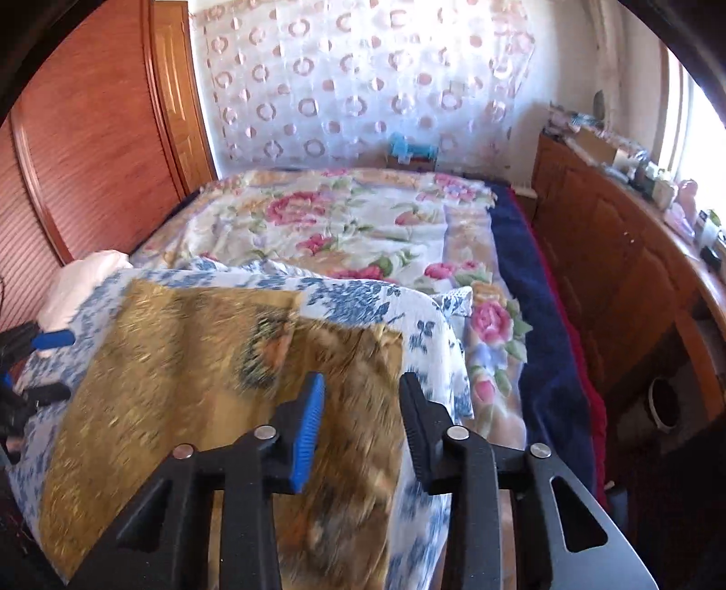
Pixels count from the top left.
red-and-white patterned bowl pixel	Not visible
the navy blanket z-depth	624 millimetres
